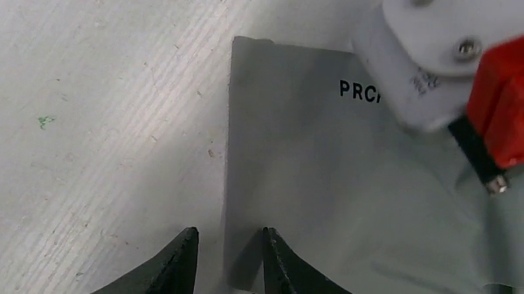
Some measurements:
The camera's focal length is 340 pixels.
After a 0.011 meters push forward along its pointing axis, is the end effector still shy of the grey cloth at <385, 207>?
yes

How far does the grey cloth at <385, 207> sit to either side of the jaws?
0.077 meters right

